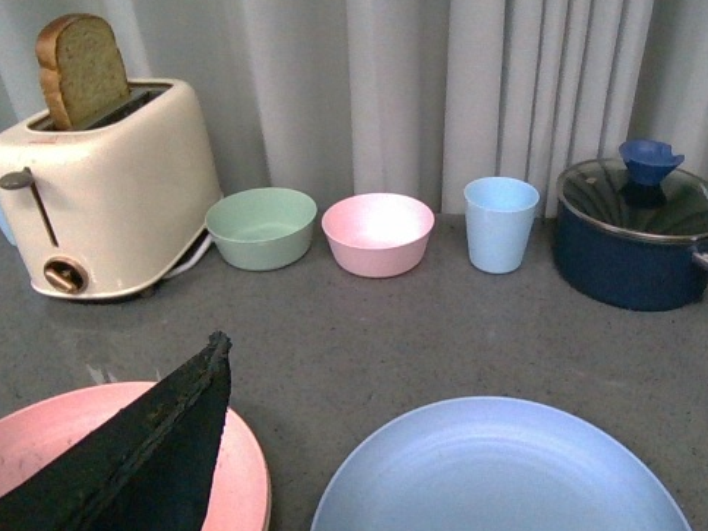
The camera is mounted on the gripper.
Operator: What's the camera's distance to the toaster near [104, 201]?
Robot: approximately 19.9 in
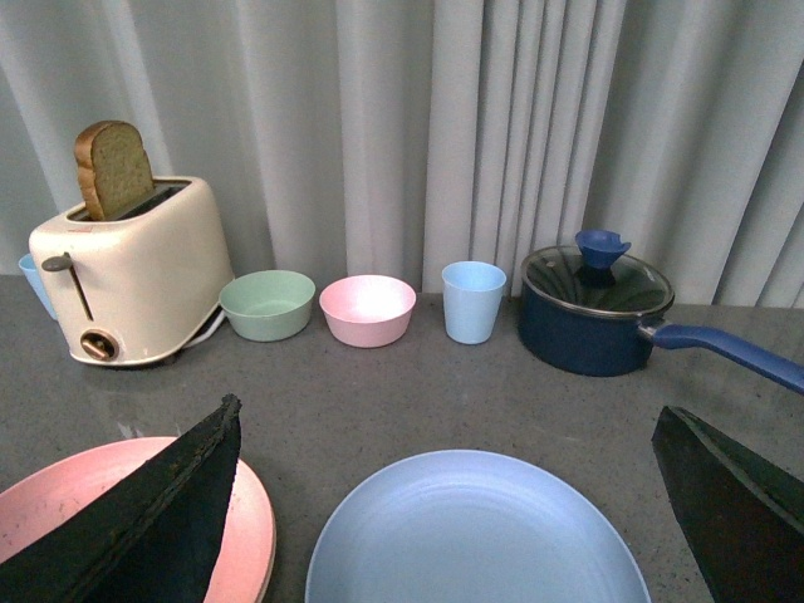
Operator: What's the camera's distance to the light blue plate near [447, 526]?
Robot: approximately 15.2 in
